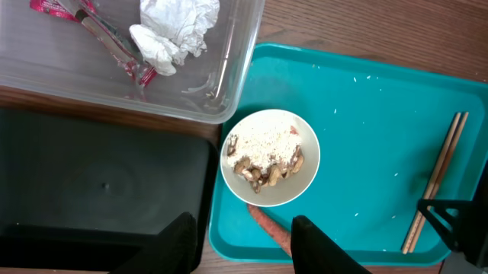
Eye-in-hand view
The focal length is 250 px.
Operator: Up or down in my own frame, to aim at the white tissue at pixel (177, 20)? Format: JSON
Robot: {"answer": "up"}
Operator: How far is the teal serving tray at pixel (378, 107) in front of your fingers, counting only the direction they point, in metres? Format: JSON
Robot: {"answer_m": 0.260}
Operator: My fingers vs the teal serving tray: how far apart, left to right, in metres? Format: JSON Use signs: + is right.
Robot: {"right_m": 0.187}
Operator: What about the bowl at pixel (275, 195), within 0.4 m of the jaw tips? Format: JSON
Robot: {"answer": true}
